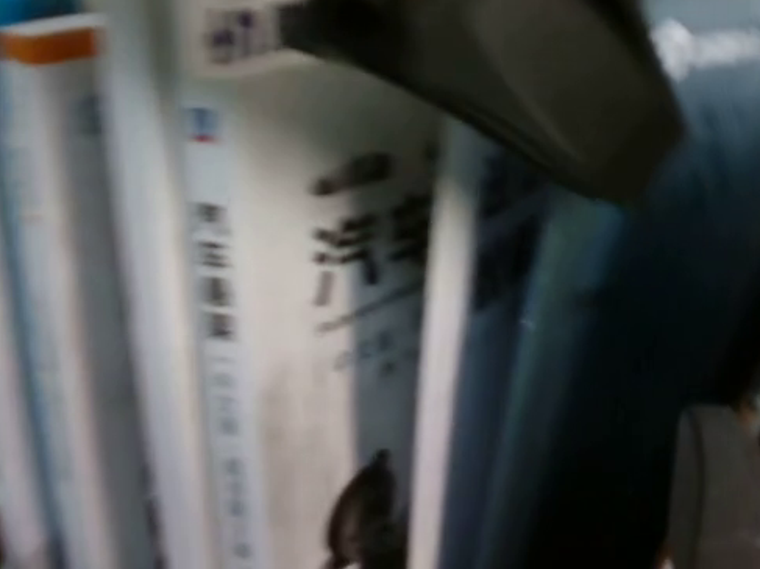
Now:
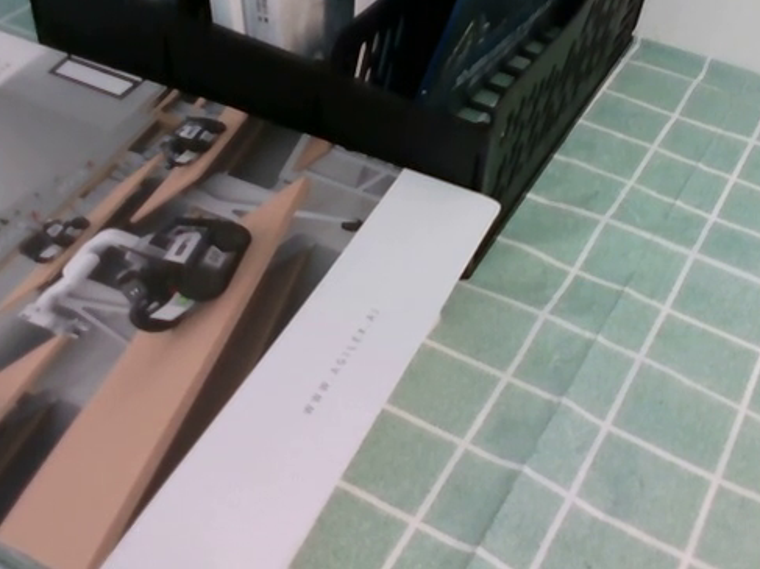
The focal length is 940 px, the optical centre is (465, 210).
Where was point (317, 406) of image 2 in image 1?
out of view
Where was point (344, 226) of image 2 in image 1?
out of view
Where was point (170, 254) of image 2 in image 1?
out of view
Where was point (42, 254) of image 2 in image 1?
out of view
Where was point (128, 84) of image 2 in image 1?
out of view
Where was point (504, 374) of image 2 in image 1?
out of view
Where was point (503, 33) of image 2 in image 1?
out of view
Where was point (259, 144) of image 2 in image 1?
out of view
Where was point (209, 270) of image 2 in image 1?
out of view
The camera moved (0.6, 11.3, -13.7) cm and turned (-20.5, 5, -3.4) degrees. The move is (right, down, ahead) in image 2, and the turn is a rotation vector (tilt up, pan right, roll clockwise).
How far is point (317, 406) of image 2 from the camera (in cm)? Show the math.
Same point in image 1: out of view, so can't triangulate
Depth ≈ 32.4 cm
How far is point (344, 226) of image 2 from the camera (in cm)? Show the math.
Same point in image 1: out of view, so can't triangulate
Depth ≈ 39.5 cm
